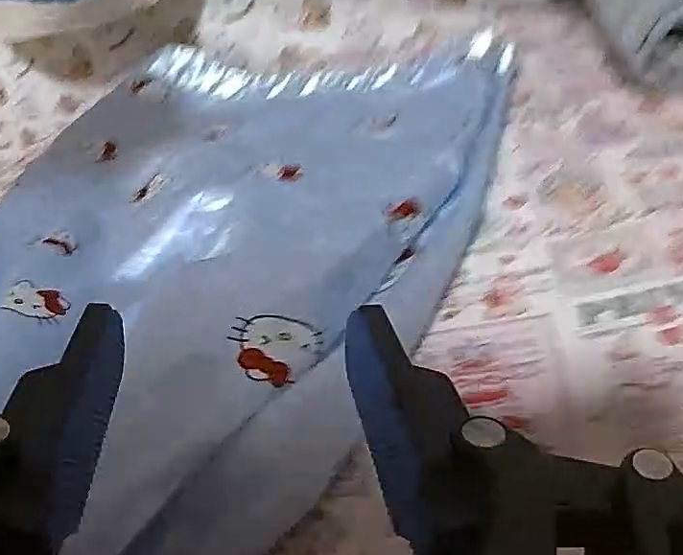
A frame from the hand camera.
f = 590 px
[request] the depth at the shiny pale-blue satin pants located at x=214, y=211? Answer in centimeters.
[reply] 26.2 centimeters.
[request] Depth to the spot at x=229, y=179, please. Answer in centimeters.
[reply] 28.6 centimeters.
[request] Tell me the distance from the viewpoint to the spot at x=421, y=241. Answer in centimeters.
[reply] 23.5 centimeters.
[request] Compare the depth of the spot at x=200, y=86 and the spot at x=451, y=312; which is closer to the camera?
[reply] The spot at x=451, y=312.
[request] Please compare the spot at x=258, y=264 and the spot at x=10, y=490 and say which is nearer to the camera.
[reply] The spot at x=10, y=490.
